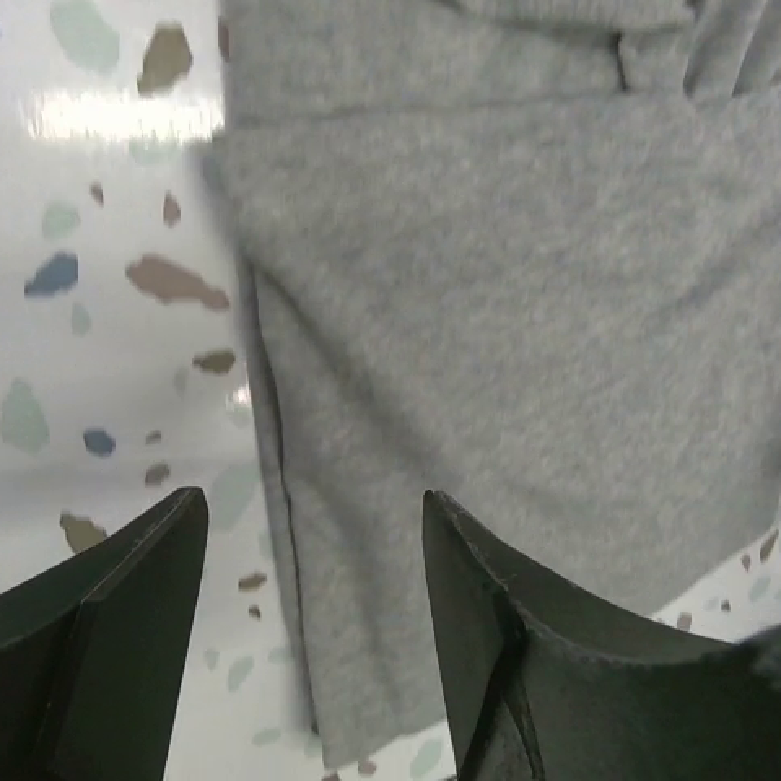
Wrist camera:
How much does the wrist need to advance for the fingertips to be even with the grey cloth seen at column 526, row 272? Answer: roughly 8.8 cm
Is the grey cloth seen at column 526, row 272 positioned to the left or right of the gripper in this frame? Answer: right
